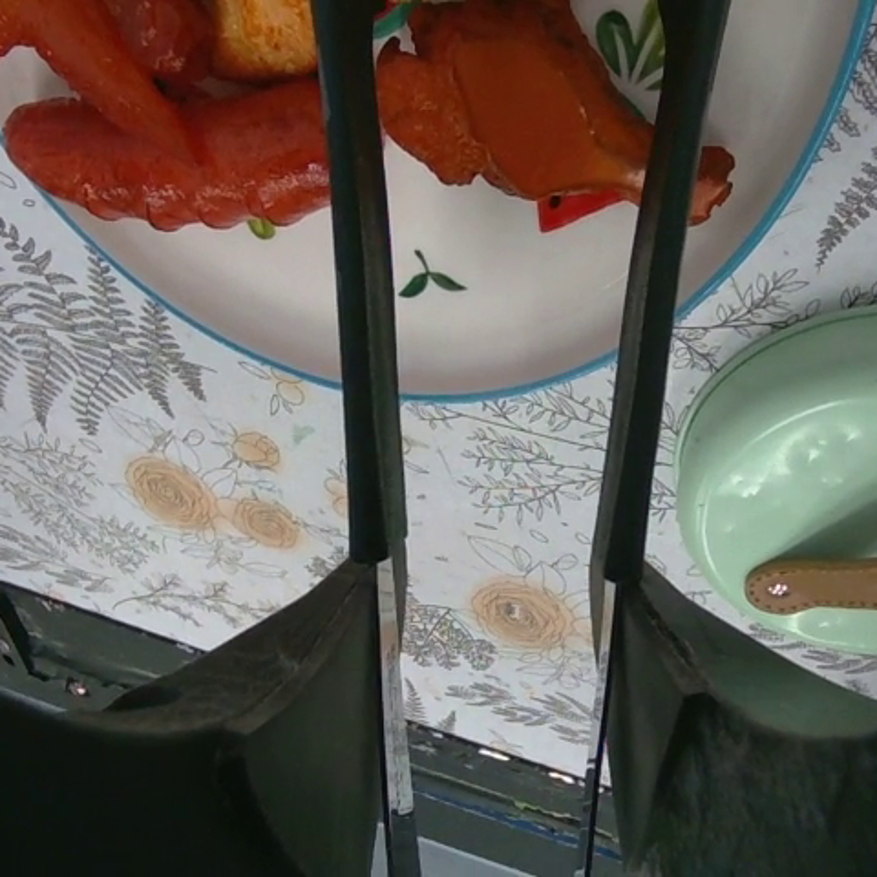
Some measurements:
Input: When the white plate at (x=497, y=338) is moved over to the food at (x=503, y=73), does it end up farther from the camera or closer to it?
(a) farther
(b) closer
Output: b
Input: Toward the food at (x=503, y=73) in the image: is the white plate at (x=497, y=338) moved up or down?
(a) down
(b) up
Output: b
